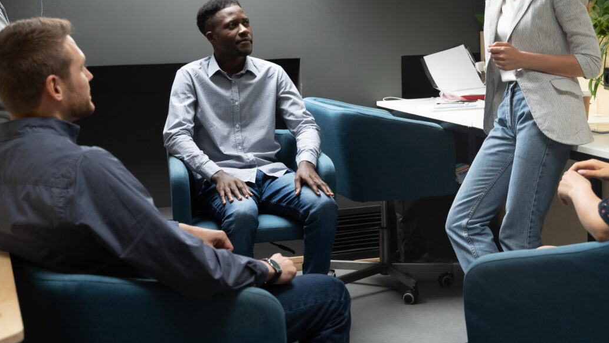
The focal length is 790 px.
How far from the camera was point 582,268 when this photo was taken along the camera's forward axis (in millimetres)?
1481

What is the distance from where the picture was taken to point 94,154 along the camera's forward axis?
143cm

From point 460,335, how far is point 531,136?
1.01 metres

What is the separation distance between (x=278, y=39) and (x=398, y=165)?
146cm

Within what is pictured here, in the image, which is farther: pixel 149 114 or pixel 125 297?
pixel 149 114

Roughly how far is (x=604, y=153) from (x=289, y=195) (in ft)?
3.75

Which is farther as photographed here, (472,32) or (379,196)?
(472,32)

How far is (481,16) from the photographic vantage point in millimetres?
4527

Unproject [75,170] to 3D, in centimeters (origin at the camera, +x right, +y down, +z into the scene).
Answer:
(-40, 0, 140)

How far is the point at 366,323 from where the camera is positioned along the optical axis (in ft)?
10.3

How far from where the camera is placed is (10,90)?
1573 mm

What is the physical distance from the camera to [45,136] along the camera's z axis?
4.93 ft

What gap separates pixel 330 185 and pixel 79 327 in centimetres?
177

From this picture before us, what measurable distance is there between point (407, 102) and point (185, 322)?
278 cm

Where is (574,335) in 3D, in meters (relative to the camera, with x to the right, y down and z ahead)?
(0.53, 0.32, 1.52)

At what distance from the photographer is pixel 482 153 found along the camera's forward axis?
2387mm

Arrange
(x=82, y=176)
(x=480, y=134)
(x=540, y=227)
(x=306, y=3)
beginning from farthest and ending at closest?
(x=306, y=3) > (x=480, y=134) > (x=540, y=227) > (x=82, y=176)

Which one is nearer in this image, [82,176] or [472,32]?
[82,176]

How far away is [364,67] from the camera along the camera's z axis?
450 centimetres

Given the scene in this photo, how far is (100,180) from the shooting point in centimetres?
141

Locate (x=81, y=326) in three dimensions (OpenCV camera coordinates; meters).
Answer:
(-0.38, 0.26, 1.40)

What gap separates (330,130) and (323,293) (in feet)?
5.23

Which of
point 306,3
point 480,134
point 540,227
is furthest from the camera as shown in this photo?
point 306,3
